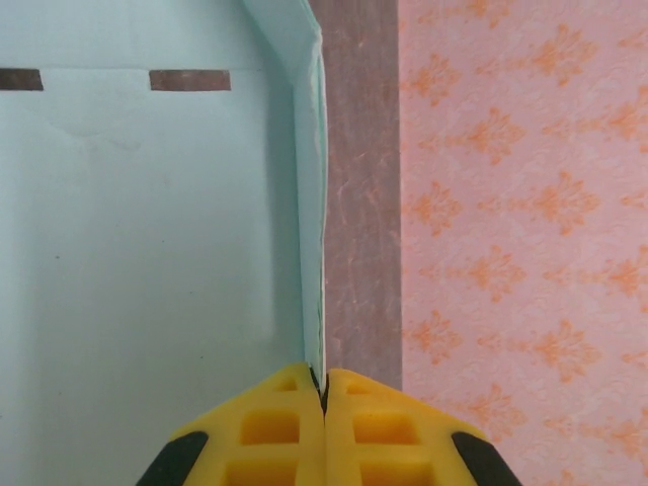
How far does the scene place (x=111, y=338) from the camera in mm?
134

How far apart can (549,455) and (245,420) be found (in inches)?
16.78

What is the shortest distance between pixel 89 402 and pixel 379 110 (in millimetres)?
345

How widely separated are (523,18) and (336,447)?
467 millimetres

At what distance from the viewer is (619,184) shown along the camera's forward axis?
358mm

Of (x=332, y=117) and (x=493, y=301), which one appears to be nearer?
(x=332, y=117)

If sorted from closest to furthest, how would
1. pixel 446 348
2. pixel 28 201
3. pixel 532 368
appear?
pixel 28 201, pixel 532 368, pixel 446 348

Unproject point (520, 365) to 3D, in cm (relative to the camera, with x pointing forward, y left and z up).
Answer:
(39.4, -19.3, -12.6)

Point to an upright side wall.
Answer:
[311, 203]

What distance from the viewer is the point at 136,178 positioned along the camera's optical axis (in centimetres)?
13.2

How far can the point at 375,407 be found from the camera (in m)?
0.072

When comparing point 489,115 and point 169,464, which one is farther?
point 489,115

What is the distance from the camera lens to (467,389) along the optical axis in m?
0.419

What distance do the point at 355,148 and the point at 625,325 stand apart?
0.290 meters

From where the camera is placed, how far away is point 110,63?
0.412 ft

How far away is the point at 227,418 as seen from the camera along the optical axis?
0.223ft

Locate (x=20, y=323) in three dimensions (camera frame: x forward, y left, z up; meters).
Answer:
(0.123, 0.097, -0.026)

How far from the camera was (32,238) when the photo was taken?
121 mm
